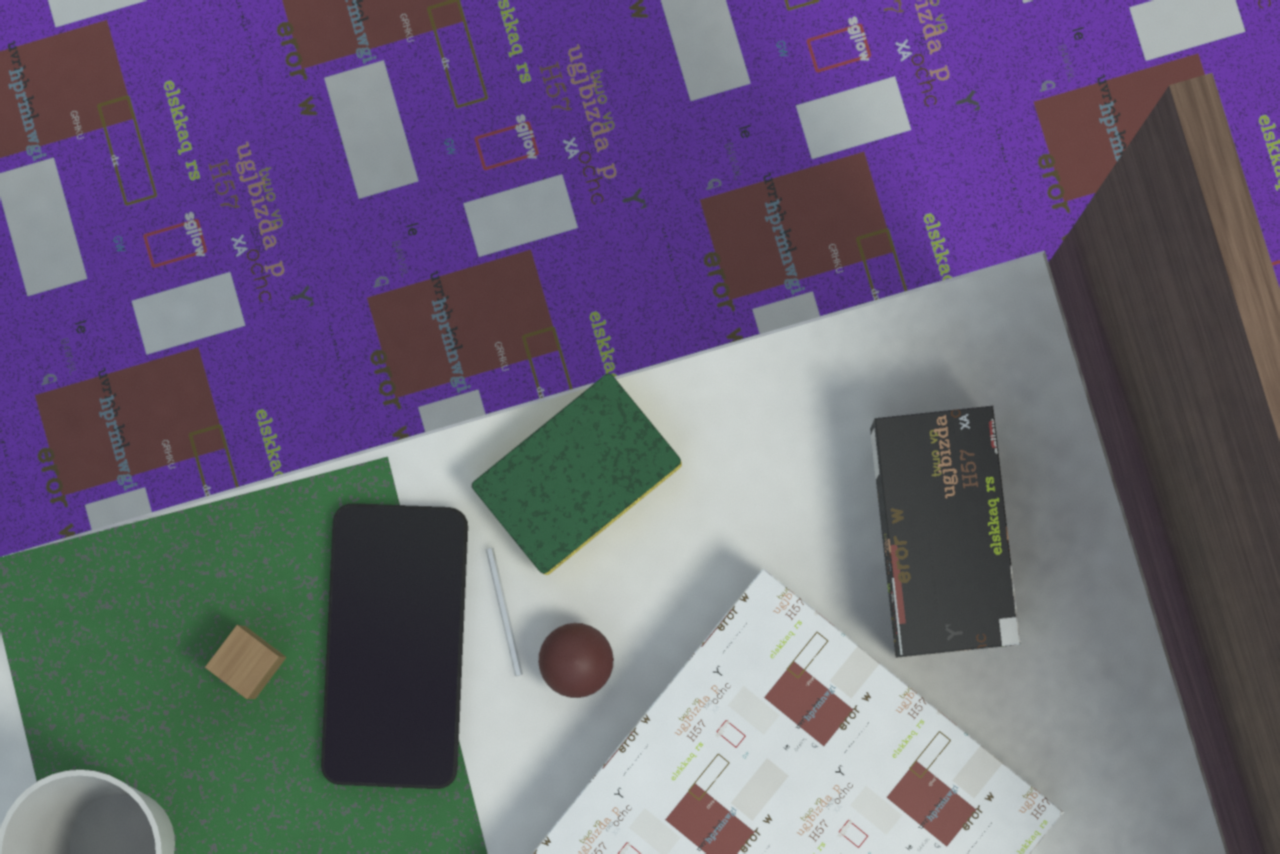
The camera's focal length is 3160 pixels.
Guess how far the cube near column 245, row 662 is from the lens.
1.79 m

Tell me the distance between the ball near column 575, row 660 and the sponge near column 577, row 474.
0.11 m

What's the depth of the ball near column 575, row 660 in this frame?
1.77 m

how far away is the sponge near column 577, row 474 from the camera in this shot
1.79 m

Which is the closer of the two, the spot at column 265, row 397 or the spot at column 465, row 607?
the spot at column 465, row 607

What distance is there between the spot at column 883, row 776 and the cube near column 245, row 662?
0.36 m

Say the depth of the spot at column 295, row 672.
1.82 m

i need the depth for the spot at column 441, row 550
1.81 m

